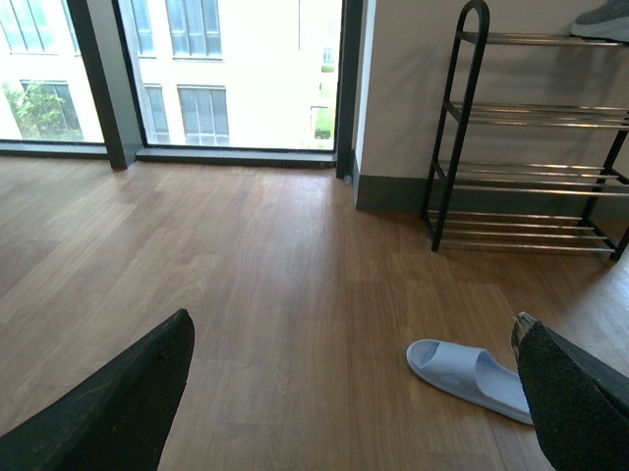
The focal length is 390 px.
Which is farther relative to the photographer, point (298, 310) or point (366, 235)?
point (366, 235)

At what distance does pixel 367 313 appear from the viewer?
0.84 m

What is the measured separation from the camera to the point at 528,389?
9.1cm

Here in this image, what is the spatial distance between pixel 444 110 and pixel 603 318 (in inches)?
24.74

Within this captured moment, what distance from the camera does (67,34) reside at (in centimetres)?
149.8

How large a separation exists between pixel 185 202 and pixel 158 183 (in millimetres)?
198

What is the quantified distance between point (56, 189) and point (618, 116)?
173.1 cm

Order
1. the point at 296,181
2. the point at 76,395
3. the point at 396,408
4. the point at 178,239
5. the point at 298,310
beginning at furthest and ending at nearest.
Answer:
1. the point at 296,181
2. the point at 178,239
3. the point at 298,310
4. the point at 396,408
5. the point at 76,395

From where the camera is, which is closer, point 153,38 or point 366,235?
point 366,235

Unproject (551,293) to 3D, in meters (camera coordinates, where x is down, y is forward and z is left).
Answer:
(0.123, 0.899, -0.549)

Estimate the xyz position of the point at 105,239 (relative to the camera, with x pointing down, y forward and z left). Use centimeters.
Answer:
(-0.2, 107.5, 57.5)

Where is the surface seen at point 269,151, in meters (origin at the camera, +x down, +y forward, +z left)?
(-0.373, 1.641, 0.186)

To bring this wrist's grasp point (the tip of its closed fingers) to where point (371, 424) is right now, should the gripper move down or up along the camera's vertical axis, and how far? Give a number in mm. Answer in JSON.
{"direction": "down", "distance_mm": 276}

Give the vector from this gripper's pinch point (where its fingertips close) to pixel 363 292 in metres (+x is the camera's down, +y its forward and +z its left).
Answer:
(0.098, 0.794, -0.103)

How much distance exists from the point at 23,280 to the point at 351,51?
1.12 metres

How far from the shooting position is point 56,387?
67.9 centimetres

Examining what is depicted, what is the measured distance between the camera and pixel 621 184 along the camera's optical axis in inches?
43.99

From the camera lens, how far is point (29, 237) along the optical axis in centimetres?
108.1

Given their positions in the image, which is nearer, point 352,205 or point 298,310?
point 298,310

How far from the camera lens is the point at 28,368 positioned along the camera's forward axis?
71.0 cm

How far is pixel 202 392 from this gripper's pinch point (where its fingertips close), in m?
0.65

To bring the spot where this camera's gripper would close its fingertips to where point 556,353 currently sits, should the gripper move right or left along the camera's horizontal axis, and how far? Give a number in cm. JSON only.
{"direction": "right", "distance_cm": 4.3}

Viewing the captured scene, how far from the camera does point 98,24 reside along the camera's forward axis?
4.350ft

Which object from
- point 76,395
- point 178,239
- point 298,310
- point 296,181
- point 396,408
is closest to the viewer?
point 76,395

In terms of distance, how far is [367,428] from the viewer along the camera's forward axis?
62.6cm

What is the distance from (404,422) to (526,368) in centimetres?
61.2

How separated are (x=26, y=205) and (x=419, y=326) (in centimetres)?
125.2
